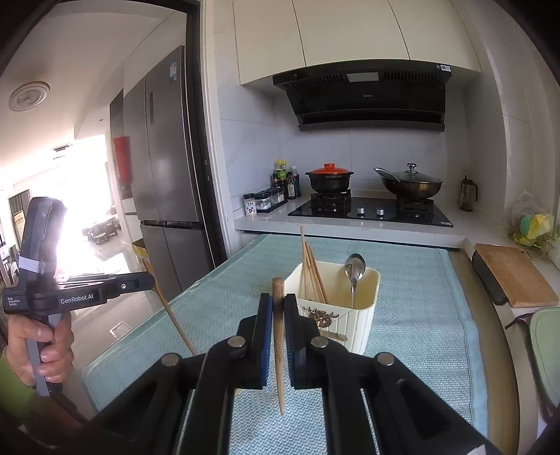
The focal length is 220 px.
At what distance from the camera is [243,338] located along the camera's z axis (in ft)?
0.25

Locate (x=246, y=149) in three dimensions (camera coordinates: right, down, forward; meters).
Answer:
(-0.161, -0.490, 1.064)

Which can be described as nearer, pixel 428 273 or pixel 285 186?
pixel 428 273

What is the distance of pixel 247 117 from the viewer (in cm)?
103.1

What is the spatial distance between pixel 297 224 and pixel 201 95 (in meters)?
0.73

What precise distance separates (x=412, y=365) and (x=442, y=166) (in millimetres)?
1178

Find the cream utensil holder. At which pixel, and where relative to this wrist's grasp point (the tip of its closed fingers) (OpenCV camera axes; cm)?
[361,315], offset (12.1, 7.0, 15.2)

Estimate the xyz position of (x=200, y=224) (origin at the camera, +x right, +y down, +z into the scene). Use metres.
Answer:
(-0.400, -0.092, 1.079)

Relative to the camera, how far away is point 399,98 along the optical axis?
78.0cm

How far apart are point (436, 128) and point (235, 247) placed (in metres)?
1.28

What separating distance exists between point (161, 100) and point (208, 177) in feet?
2.07

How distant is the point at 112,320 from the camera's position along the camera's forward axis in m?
1.73

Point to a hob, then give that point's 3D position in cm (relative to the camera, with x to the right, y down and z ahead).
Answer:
[368,210], at (42.8, -14.7, 93.5)

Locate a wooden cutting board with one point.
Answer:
(515, 277)

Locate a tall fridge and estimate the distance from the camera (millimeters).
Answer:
[168, 168], 1058 millimeters

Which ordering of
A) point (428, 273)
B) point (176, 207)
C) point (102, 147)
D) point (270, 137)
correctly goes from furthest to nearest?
point (102, 147)
point (270, 137)
point (176, 207)
point (428, 273)

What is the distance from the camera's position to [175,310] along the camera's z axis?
1.688ft

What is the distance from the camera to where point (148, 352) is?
14.52 inches

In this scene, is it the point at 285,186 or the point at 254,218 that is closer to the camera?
the point at 254,218

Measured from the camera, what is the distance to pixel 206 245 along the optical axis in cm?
110.5

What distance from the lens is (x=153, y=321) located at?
1.532ft

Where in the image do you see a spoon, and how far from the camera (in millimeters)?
(354, 270), 390 millimeters
